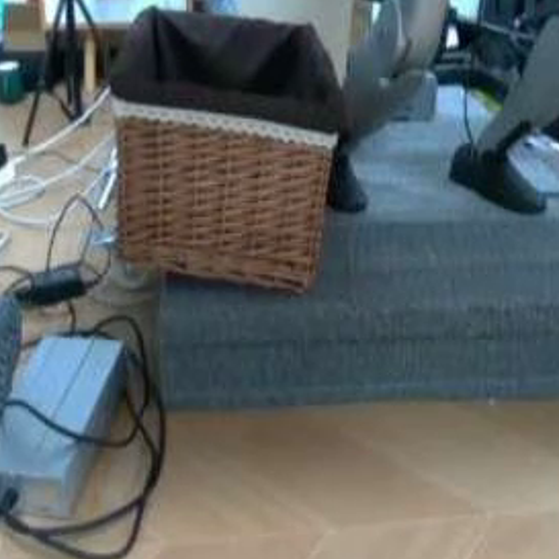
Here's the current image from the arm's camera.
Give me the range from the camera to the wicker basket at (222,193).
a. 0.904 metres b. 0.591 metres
a
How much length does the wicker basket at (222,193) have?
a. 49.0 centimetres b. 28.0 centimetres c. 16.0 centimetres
b
